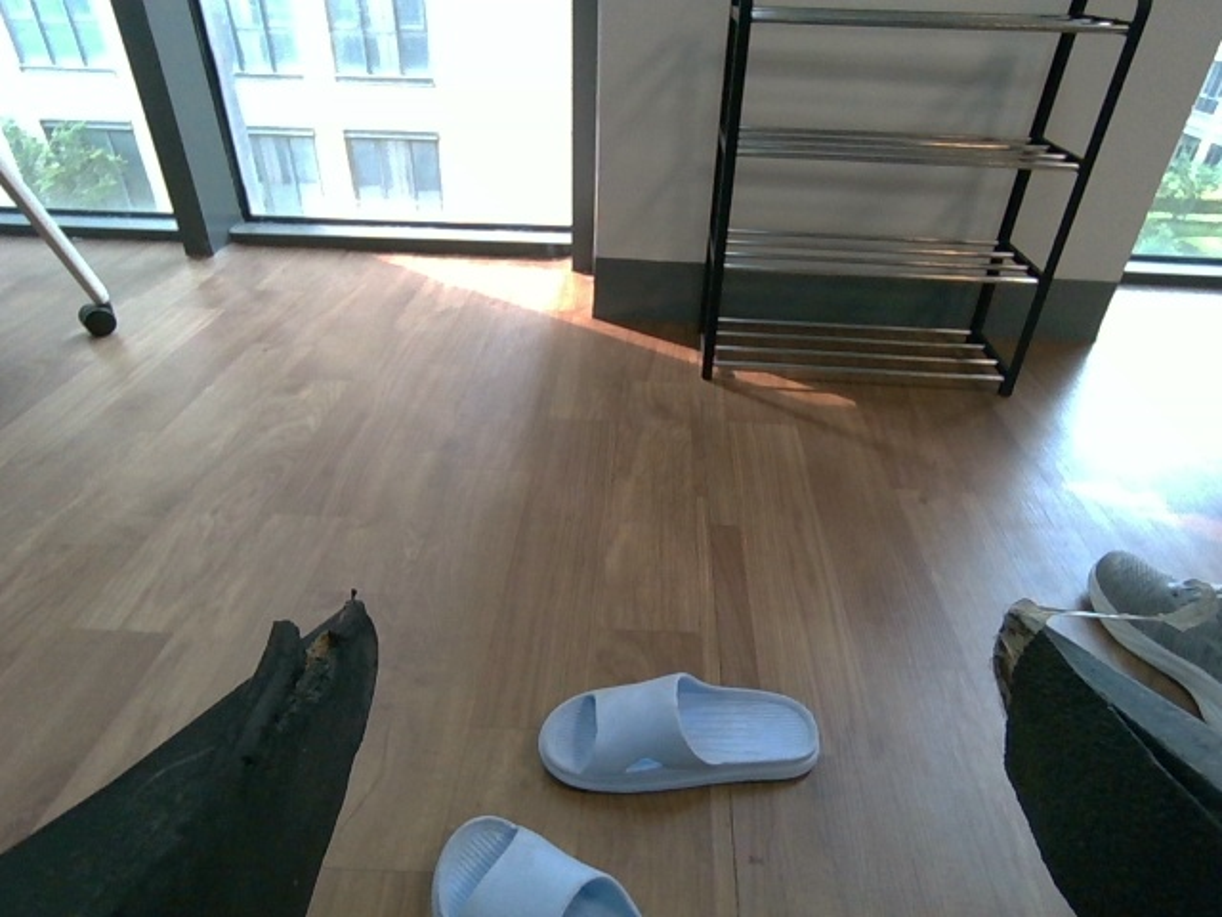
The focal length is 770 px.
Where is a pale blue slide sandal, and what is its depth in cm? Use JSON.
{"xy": [673, 730], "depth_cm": 61.4}
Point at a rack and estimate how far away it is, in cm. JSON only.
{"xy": [739, 342], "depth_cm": 135.5}
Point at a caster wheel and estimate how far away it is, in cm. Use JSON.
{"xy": [100, 319], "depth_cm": 136.0}
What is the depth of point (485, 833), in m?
0.549
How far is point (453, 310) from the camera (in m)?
1.479
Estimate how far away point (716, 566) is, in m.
0.852
